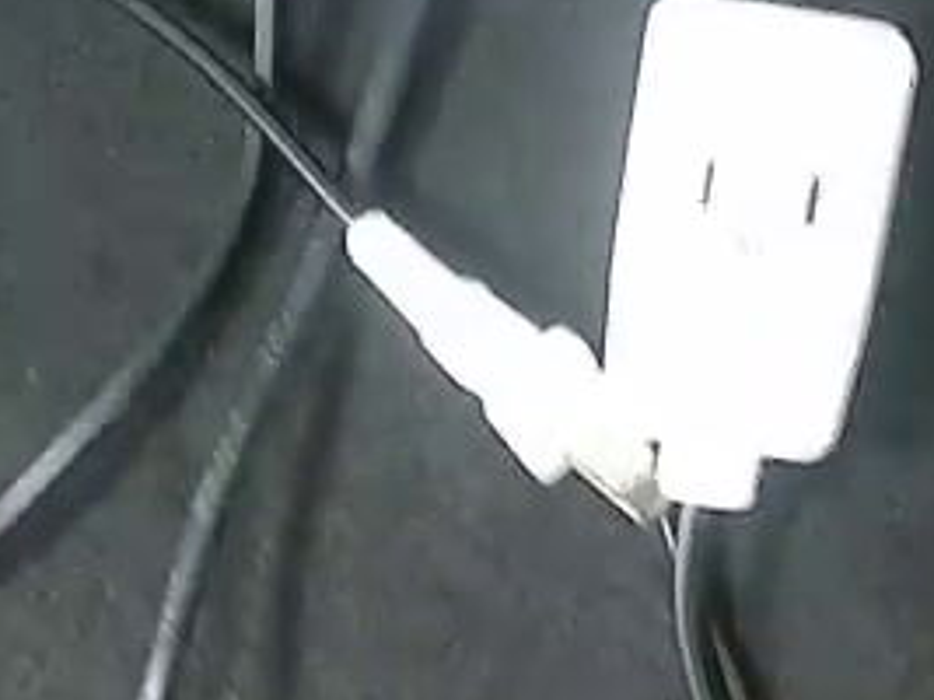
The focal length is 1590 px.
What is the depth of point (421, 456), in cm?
22.0
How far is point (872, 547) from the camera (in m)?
0.201
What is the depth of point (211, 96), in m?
0.231
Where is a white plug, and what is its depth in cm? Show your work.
Pixel: (771, 110)
Opposite edges: (709, 504), (789, 9)
Apparent span = √((789 - 709)² + (504 - 9)²) = 501 px
Real span ≈ 5.6 cm
Distance = focal length × real span / apparent span = 1590 × 5.6 / 501 = 17.8 cm
